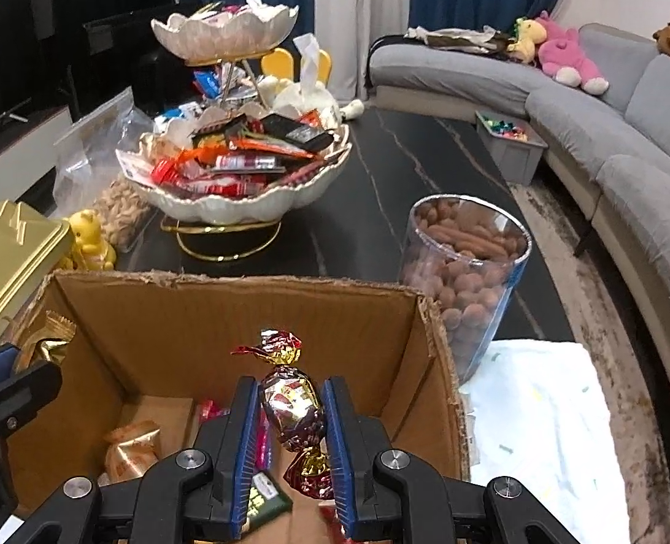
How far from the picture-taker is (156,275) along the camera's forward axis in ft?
0.64

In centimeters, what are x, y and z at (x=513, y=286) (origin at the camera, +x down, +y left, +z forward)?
(0.9, -13.4, 26.0)

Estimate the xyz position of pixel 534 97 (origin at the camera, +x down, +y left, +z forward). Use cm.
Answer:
(-77.2, -90.4, 138.8)

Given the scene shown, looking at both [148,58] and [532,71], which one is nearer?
[148,58]

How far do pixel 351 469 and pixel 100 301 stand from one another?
0.659 feet

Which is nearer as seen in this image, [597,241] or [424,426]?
[424,426]

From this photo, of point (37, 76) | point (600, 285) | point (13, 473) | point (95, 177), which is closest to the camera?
point (13, 473)

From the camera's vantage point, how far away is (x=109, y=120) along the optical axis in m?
0.44

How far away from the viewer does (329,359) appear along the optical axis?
23.5 cm

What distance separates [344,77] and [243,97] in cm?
173.3

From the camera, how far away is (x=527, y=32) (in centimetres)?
173.6

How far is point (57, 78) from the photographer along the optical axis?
1162 millimetres

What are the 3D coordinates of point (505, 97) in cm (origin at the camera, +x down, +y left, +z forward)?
(-79.5, -80.0, 148.4)

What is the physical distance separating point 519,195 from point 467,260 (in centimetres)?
140.0

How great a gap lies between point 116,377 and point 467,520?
0.29 metres

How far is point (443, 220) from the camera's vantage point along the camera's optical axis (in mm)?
303

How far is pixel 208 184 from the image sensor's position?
37.9cm

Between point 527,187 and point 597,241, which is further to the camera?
point 527,187

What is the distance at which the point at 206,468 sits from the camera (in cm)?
7.1

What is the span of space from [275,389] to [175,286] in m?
0.12

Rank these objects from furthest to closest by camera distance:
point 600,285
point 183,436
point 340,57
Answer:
point 340,57 > point 600,285 > point 183,436

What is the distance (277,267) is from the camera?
0.43 metres
